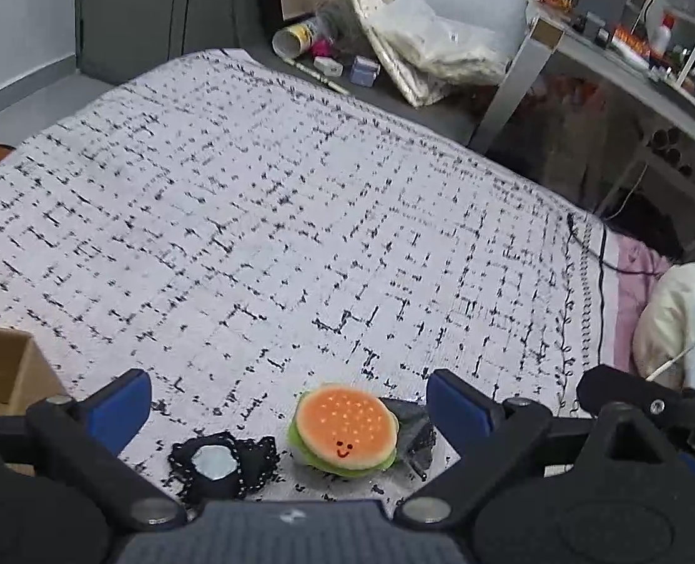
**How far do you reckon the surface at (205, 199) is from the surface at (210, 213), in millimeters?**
about 19 millimetres

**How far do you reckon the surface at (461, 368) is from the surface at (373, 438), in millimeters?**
about 143 millimetres

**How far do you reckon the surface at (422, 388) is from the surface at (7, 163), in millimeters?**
about 464 millimetres

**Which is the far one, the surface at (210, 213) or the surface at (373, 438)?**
the surface at (210, 213)

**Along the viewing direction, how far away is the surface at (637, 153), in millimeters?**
about 784 millimetres

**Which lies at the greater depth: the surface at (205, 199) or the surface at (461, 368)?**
the surface at (205, 199)

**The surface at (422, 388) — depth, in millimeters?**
about 343 millimetres

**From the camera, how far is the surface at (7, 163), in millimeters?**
about 385 millimetres

